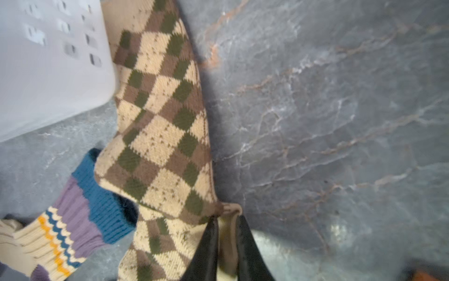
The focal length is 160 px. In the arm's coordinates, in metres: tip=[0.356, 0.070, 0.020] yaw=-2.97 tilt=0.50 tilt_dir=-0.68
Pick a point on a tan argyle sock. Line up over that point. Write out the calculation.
Tan argyle sock: pixel (153, 165)
Going straight down, the gripper lands at: (226, 226)
Offset right in the image ~ -0.045 m
Offset up in the image ~ 0.033 m
Image right, in the arm's axes = (cos(yaw), sin(yaw)) = (cos(-2.97), sin(-2.97)) = (-0.985, -0.171)
Image up, in the arm's axes = (-sin(yaw), cos(yaw)) = (0.171, -0.985)
Move = offset right * image right + offset up * image up = -0.045 * (-0.985, -0.171) + 0.033 * (0.171, -0.985) = (0.050, -0.025) m
Goal = tip + move = (0.356, 0.070) + (0.050, -0.025) = (0.406, 0.045) m
Distance to move = sqrt(0.050**2 + (-0.025)**2) = 0.056 m
Lined up to begin with (within 0.02 m)? 0.056 >= 0.02, so no
